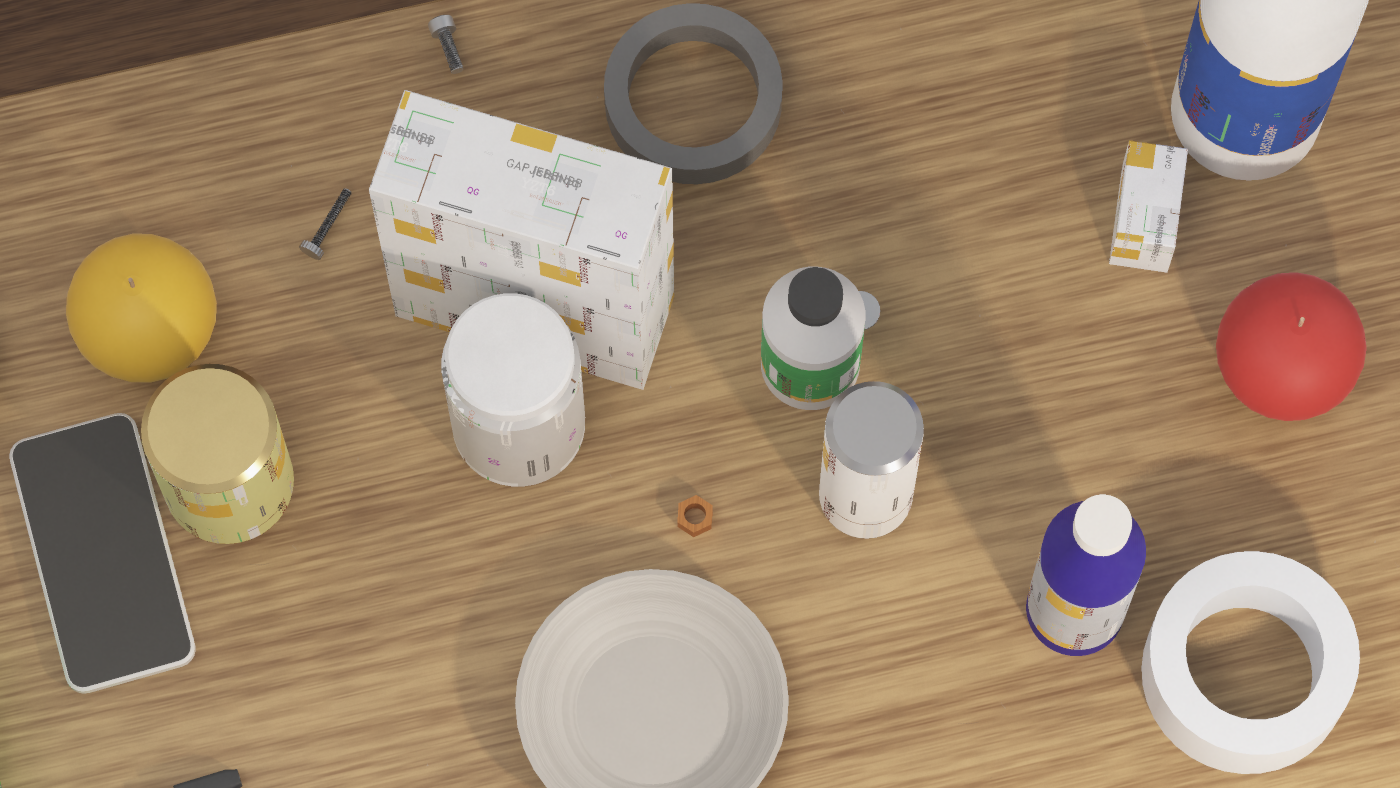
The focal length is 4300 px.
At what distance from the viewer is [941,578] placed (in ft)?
7.957

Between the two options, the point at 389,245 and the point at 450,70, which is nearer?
the point at 389,245

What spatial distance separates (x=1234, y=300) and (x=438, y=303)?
44.8 centimetres

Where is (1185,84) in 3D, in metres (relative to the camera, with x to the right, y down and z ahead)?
(0.276, -0.176, 2.446)

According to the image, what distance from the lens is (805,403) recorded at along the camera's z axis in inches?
96.23

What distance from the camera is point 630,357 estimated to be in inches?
94.80

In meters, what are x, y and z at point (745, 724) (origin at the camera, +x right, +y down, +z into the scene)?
(0.025, 0.184, 2.390)

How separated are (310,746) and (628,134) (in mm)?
397

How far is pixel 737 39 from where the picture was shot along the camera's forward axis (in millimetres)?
2499

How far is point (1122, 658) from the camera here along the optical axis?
2.411 m

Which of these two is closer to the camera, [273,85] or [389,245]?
[389,245]

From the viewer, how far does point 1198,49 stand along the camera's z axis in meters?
2.389

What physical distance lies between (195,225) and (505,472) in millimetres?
244

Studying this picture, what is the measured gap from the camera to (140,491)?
243.2 centimetres

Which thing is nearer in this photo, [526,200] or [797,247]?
[526,200]

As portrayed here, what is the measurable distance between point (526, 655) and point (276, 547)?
0.161 meters

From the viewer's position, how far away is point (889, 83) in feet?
8.255

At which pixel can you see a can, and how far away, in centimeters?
[218,453], 233.3 centimeters
